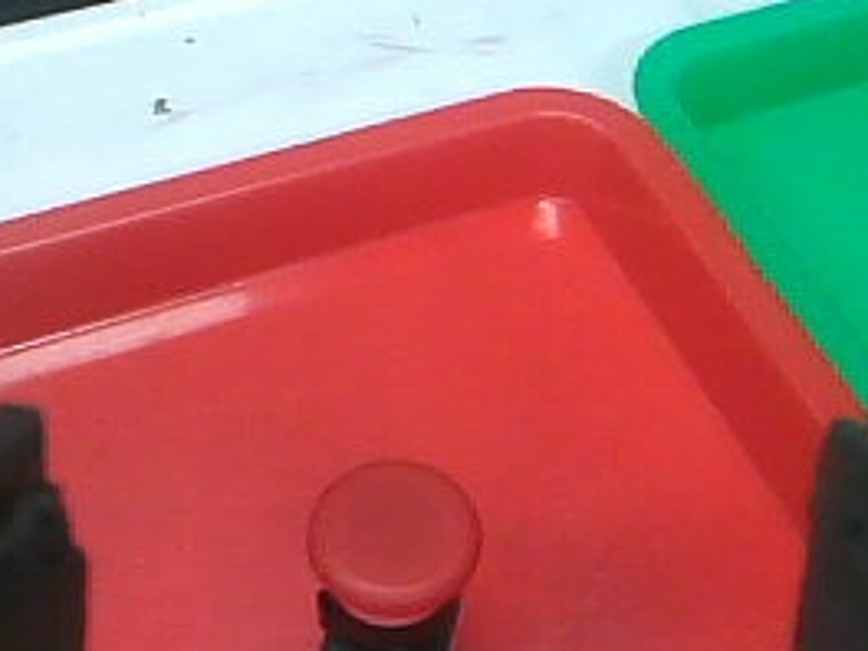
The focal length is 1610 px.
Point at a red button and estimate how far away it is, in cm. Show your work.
Position in the image: (399, 527)
Endpoints: (324, 587), (466, 492)
Size in the image = √((466 − 324)² + (587 − 492)²) = 171 px
Physical size ≈ 3.7 cm
Depth = focal length × physical size ÷ size in the image = 1610 × 3.7 ÷ 171 = 34.8 cm
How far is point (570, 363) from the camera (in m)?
0.480
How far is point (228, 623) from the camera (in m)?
0.414
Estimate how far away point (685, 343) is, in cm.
48.3
